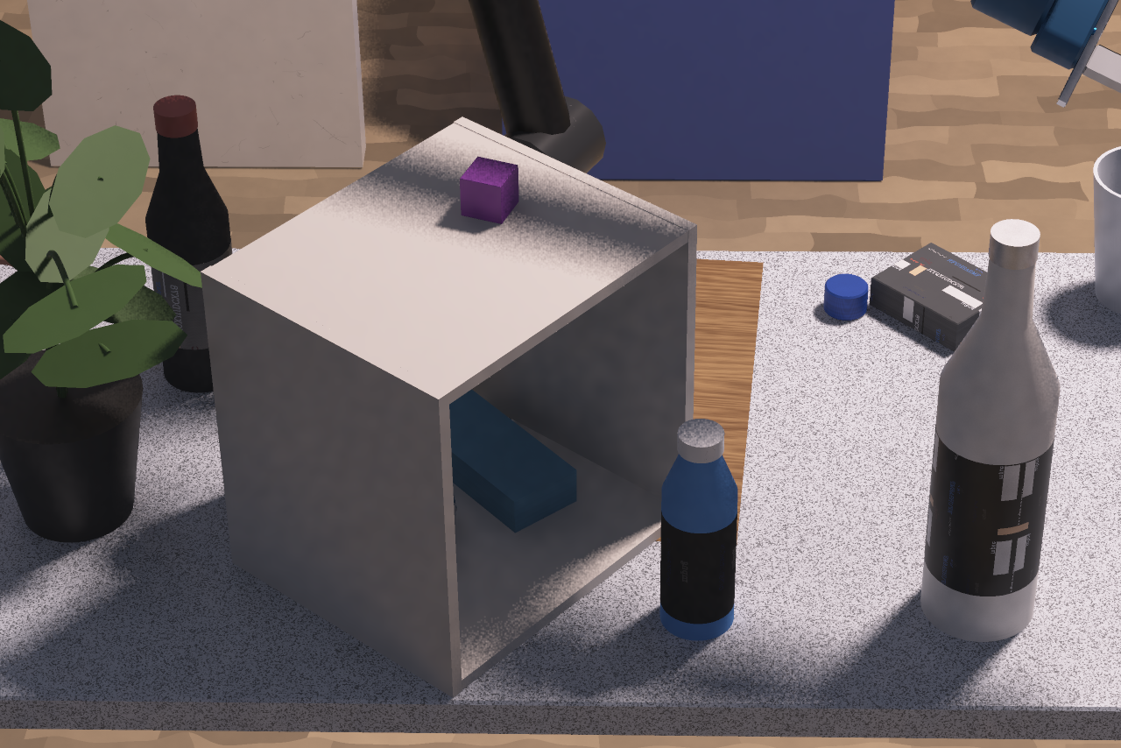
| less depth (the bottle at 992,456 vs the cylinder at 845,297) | bottle |
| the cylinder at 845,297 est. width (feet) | 0.1 |
